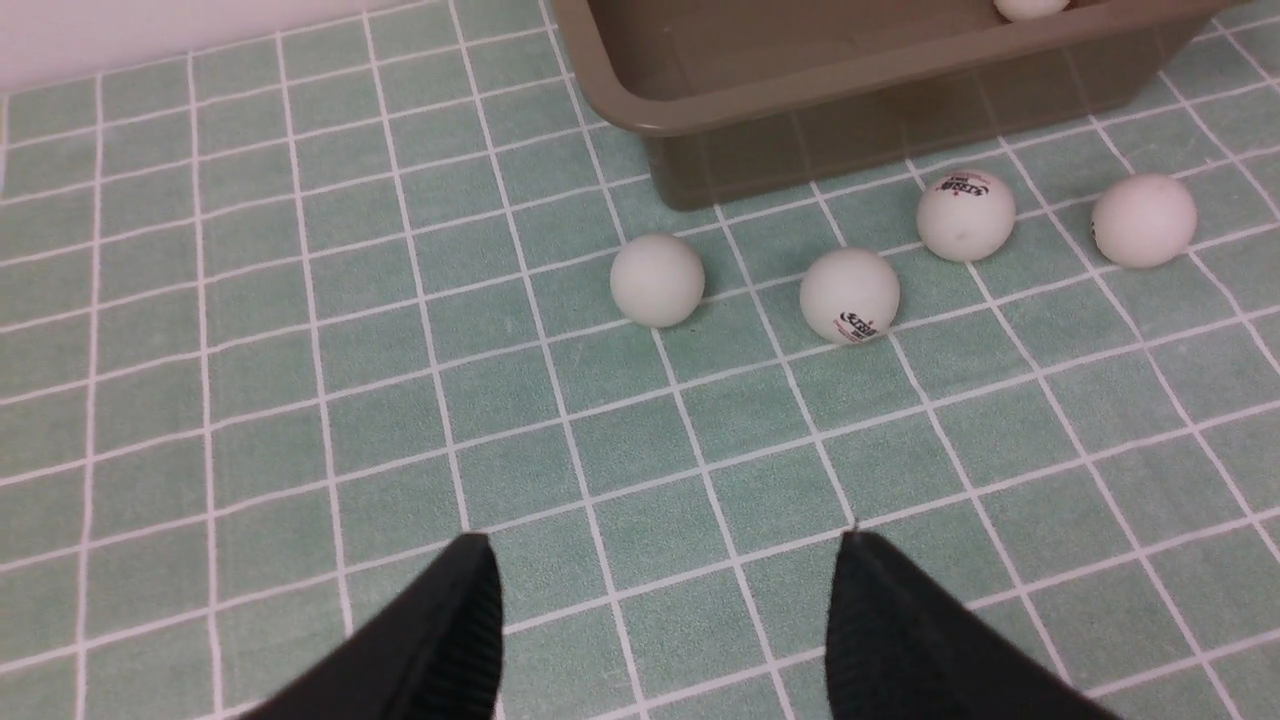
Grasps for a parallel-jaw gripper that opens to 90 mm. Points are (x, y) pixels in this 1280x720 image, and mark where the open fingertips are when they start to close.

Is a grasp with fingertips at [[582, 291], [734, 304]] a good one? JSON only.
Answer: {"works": true}

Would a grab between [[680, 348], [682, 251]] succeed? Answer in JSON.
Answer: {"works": true}

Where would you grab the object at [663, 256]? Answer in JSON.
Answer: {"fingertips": [[578, 305], [736, 289]]}

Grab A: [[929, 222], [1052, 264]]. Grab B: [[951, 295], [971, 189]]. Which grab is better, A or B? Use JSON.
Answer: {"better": "B", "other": "finger_hits_object"}

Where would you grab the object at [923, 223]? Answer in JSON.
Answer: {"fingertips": [[895, 242], [1019, 237]]}

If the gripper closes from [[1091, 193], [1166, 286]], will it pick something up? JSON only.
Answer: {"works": true}

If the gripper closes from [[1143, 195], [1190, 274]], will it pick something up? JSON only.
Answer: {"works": true}

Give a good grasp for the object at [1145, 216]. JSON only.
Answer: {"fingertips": [[1065, 206], [1199, 272]]}

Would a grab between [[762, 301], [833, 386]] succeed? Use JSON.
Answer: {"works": false, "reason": "slips"}

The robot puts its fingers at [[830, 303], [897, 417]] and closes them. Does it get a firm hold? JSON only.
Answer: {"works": false, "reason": "finger_hits_object"}

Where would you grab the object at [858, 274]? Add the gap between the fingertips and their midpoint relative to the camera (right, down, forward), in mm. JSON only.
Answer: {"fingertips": [[772, 298], [917, 334]], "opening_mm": 62, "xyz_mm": [85, -24, 384]}

